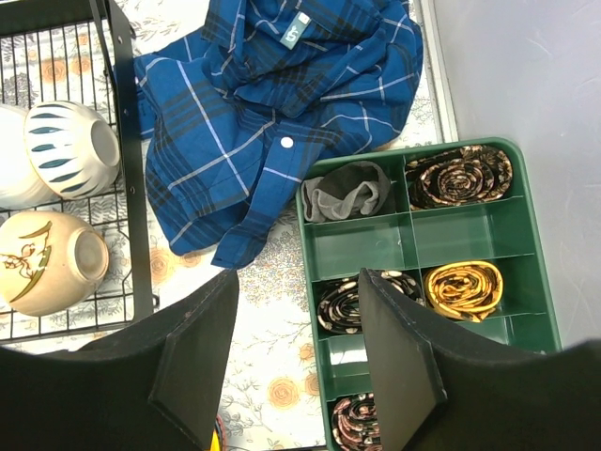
The Euclidean distance from the gripper fingertips to the beige bowl at pixel <53, 254> is 0.322 m.
The striped bowl at pixel <71, 145> sits 0.345 m from the gripper's fingertips.
Distance from the claw tips to the green compartment tray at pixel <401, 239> is estimated at 0.322 m.
